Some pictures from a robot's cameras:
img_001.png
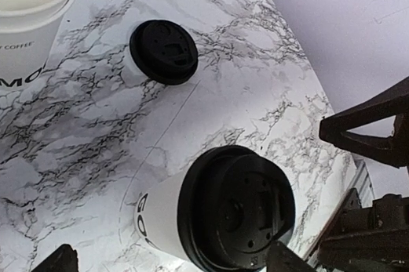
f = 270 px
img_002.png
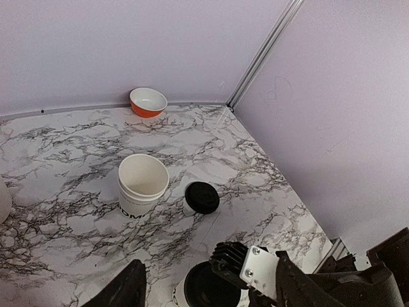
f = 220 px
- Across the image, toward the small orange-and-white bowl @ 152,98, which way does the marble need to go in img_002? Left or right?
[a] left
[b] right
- b
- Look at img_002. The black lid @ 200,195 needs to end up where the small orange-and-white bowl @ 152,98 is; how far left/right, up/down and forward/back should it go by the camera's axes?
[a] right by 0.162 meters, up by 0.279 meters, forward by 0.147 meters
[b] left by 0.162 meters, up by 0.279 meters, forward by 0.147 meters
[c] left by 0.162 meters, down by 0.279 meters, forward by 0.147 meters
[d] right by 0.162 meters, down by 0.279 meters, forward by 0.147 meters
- b
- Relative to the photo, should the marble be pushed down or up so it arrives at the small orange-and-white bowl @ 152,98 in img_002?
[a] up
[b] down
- a
